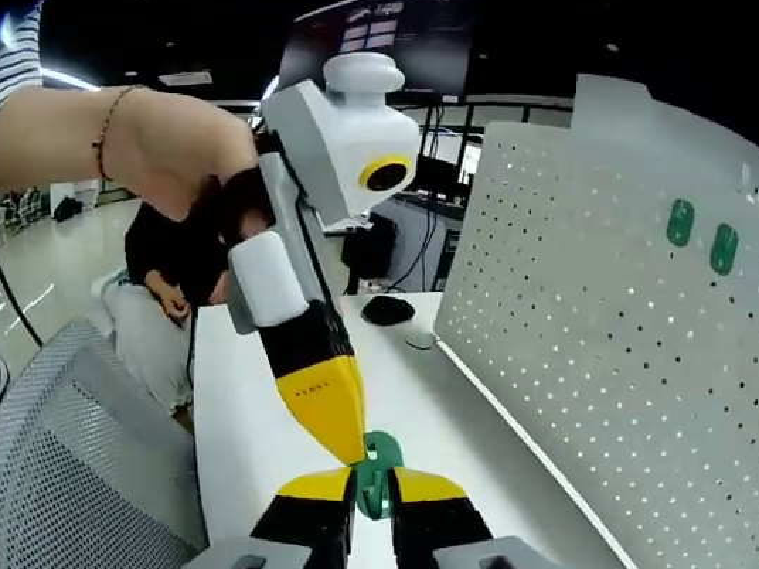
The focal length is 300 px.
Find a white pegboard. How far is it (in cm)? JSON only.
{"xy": [586, 326], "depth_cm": 25.4}
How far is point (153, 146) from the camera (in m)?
0.100
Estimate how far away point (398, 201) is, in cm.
252.0
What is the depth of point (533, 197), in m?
0.296
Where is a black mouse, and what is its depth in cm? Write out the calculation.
Pixel: (385, 312)
Endpoints: (363, 310), (414, 310)
Apparent span = 414 - 363 = 51 px
Actual span ≈ 9.9 cm
Depth = focal length × actual span / apparent span = 300 × 9.9 / 51 = 58.2 cm
